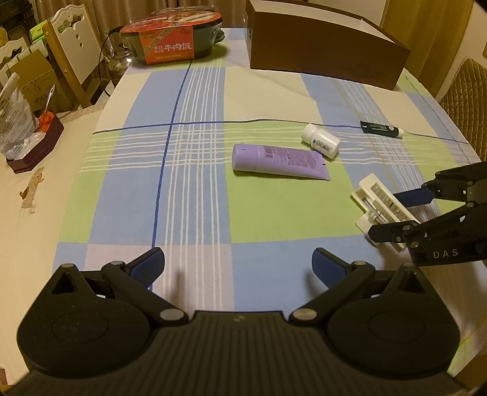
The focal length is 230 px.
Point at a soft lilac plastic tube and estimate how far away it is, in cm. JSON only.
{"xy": [247, 157], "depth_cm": 22.8}
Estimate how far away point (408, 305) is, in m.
0.052
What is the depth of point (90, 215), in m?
0.210
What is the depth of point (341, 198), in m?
0.233
